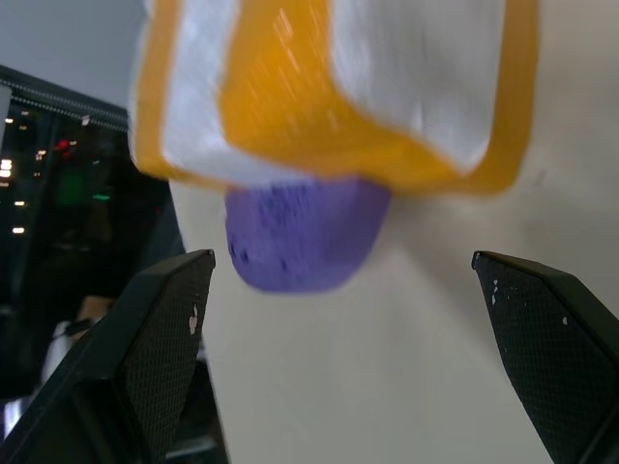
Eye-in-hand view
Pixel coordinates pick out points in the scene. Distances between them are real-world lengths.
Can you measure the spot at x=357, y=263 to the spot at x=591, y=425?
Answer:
102 mm
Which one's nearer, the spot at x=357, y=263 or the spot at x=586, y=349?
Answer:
the spot at x=586, y=349
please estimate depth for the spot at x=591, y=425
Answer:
61 mm
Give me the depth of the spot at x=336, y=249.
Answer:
143 mm
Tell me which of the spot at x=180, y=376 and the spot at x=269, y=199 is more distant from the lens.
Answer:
the spot at x=269, y=199
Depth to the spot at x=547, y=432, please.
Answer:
72 mm
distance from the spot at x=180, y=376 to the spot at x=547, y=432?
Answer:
71 mm
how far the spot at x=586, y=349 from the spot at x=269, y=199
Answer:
121 mm
